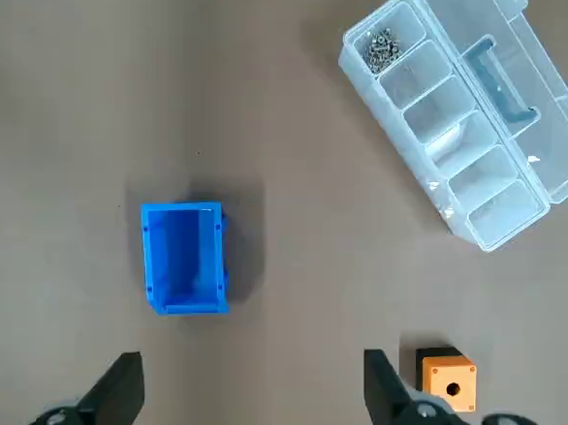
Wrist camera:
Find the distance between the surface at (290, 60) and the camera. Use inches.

22.9 inches

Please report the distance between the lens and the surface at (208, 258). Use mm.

607 millimetres

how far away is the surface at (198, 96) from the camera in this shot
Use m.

0.584 metres

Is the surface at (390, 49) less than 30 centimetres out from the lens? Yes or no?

no

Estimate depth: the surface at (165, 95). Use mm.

583 millimetres

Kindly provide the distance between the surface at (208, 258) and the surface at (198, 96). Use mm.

256 millimetres

